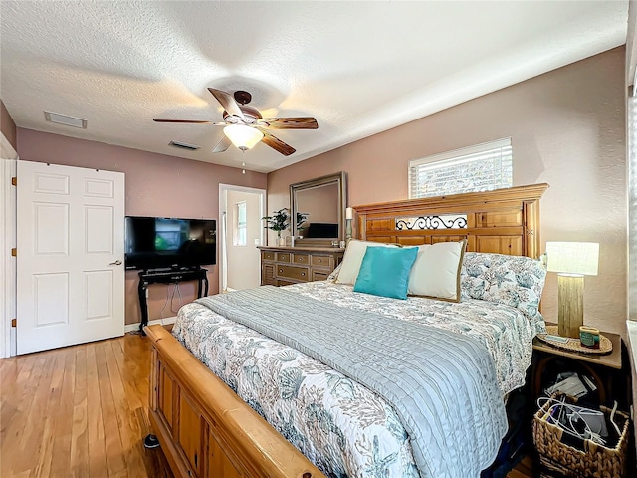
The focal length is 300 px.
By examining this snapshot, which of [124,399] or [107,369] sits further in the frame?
[107,369]

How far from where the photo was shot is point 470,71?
2271 mm

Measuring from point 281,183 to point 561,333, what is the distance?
13.9 ft

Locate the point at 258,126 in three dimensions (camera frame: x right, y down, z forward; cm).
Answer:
(-53, -99, 260)

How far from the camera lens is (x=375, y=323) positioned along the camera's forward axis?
1.49 metres

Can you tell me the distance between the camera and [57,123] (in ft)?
10.7

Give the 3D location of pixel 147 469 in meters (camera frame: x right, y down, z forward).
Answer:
(-0.96, 1.30, 1.67)

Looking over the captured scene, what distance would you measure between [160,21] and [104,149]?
114 inches

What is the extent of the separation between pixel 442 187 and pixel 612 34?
4.75 feet

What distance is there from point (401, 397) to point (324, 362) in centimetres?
29

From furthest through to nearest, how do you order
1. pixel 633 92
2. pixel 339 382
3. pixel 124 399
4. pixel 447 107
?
pixel 447 107
pixel 124 399
pixel 633 92
pixel 339 382

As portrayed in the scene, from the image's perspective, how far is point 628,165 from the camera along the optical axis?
1673 millimetres

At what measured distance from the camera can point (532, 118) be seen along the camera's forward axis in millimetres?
2299

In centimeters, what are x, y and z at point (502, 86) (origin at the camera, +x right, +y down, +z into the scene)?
(152, -126, 244)

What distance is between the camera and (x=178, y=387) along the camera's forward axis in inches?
61.4

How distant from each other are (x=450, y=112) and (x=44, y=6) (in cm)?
302

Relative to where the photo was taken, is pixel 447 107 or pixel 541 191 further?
pixel 447 107

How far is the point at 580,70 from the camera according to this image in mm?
2084

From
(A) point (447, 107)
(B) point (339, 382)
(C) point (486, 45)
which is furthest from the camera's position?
(A) point (447, 107)

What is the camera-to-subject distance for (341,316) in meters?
1.63

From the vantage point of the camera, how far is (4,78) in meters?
2.34

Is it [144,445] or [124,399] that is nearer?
[144,445]

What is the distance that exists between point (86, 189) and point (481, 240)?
14.6 ft
